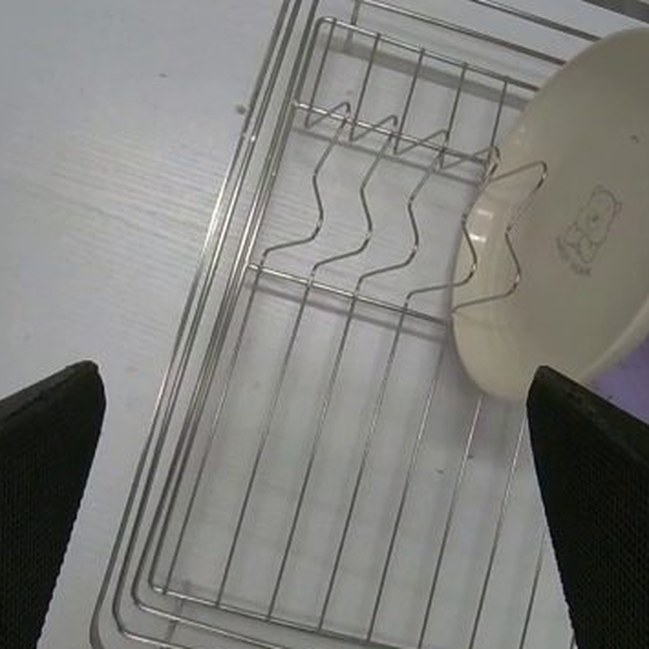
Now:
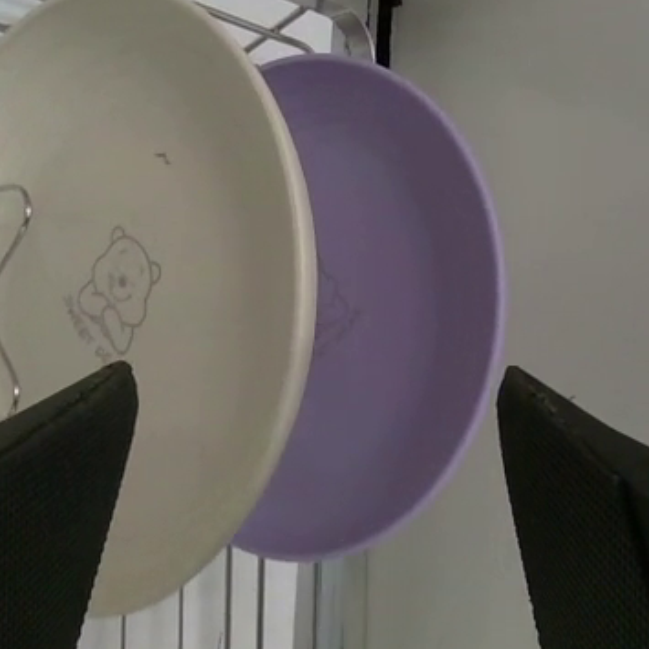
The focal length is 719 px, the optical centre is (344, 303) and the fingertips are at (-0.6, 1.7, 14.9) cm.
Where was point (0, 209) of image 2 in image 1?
[529, 176]
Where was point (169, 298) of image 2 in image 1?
[623, 224]
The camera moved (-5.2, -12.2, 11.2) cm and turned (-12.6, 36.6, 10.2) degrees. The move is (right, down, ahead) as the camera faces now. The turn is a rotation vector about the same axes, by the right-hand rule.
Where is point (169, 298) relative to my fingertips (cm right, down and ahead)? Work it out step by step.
Match in image 1: (623, 224)
Lens distortion: small
Corrected for the turn = (623, 224) rotated by (12.6, -36.6, -10.2) degrees = (114, 49)
Disparity in y = 49 - 298 = -249 px
Pixels from centre = 49 - 303 = -254 px
Depth = (focal length * move down - pixels from centre * move ahead) / disparity = (719 * (-12.2) - (-254) * 11.2) / (-249) = (-8771.8 - (-2844.8)) / (-249) = -5927 / (-249) = 23.8 cm
Right of the camera = (x - centre x) * depth / focal length = (169 - 344) * 23.8 / 719 = -5.8 cm
Down from the camera = (y - centre y) * depth / focal length = (298 - 303) * 23.8 / 719 = -0.2 cm
Offset = (right, down, depth) - fingertips = (-5.8, -0.2, 23.8) - (-0.6, 1.7, 14.9) = (-5.2, -1.9, 8.9) cm
Between the fingers? no
